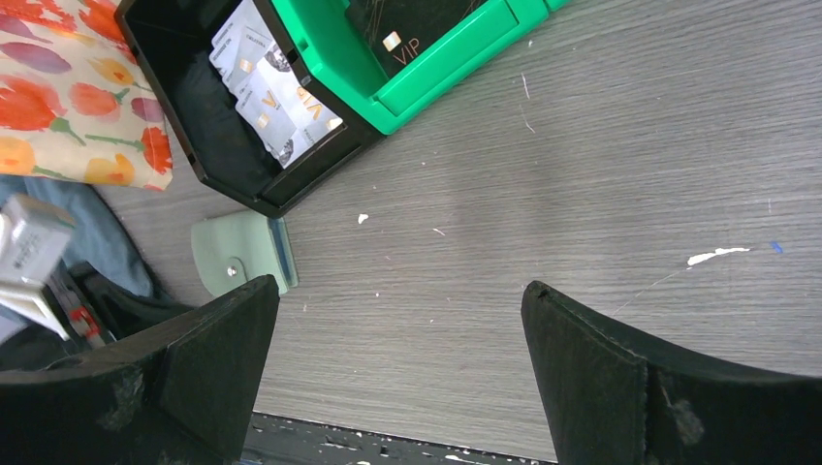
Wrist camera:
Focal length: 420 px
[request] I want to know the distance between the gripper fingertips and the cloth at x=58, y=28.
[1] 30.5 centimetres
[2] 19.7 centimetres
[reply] [1] 30.5 centimetres
